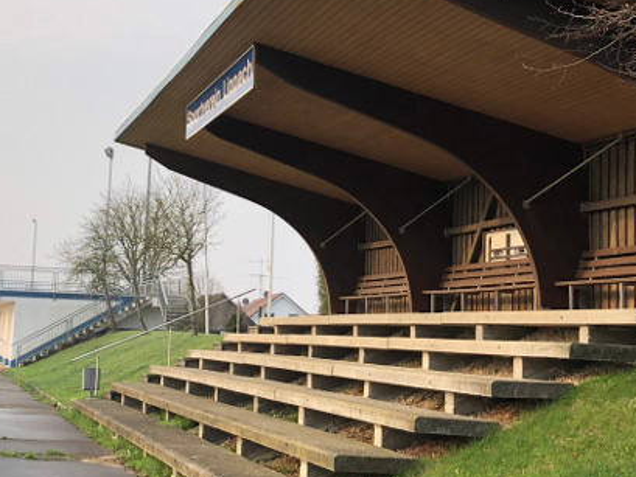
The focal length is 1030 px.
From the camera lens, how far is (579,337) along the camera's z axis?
9.16 m

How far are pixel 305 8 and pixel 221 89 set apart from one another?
9.50 ft

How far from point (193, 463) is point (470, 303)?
7535mm

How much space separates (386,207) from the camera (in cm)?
1639

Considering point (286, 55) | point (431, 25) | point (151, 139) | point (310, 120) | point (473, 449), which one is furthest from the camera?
point (151, 139)

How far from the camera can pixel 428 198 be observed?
55.2 ft

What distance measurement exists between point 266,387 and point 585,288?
14.0 feet

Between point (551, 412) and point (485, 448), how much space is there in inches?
22.9

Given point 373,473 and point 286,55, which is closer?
point 373,473

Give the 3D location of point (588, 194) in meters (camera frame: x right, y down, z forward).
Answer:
(3.31, -0.54, 13.17)

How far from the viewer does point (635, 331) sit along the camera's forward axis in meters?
8.76

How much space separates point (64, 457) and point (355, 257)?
8.97m

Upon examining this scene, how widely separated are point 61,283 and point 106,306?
363cm

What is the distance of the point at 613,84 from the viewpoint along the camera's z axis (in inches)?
417

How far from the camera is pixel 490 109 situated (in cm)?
1252

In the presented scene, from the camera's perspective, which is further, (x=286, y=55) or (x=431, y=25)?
(x=286, y=55)

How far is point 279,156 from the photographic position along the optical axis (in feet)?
50.7

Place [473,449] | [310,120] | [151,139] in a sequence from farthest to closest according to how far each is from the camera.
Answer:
[151,139] → [310,120] → [473,449]

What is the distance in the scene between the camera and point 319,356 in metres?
12.8

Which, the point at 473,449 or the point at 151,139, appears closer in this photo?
the point at 473,449

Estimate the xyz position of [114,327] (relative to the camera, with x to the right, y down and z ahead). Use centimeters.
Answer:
(-886, 387, 4433)

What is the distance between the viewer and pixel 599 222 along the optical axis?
512 inches

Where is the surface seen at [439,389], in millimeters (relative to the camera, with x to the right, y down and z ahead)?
(968, 1218, 8533)
